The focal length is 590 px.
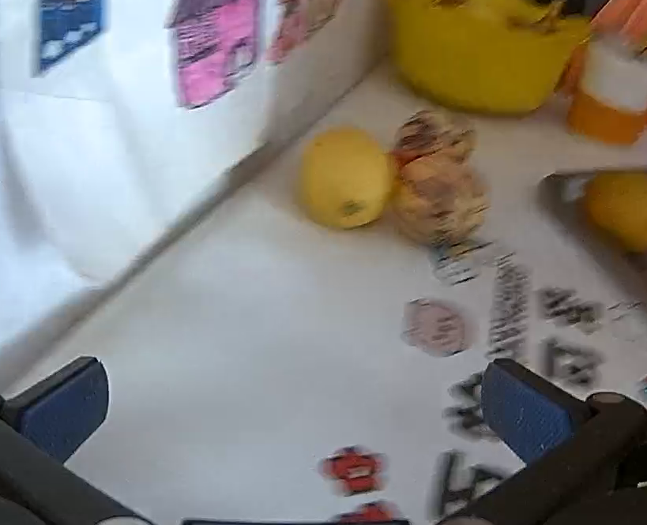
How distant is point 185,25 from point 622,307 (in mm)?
283

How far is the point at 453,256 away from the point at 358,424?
0.143 metres

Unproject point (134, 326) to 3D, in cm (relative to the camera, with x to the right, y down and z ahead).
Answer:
(-7.7, 2.7, 23.0)

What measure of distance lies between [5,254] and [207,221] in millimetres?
136

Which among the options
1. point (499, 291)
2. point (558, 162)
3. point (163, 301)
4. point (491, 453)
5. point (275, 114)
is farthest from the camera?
point (558, 162)

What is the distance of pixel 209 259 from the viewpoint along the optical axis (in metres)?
0.281

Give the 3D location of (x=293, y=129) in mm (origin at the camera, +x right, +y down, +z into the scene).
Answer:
(-21, -94, 406)

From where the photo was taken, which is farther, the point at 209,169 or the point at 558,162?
the point at 558,162

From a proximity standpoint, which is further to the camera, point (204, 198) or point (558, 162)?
point (558, 162)

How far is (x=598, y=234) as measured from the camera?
35.7cm

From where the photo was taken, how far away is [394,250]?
0.329 m

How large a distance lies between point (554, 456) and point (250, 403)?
0.155m

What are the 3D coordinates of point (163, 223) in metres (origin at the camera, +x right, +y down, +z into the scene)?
(-0.064, -0.015, 0.230)

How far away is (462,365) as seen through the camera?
0.262 m

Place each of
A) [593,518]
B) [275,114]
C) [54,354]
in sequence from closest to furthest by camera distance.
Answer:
[593,518] → [54,354] → [275,114]

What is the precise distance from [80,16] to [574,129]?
0.498 metres

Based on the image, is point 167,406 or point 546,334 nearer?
point 167,406

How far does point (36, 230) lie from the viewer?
190 mm

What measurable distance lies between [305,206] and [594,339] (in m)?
0.182

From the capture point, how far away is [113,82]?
19.9cm

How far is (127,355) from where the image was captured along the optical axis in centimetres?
21.5

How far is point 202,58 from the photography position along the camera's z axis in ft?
0.826

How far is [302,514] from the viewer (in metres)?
0.187
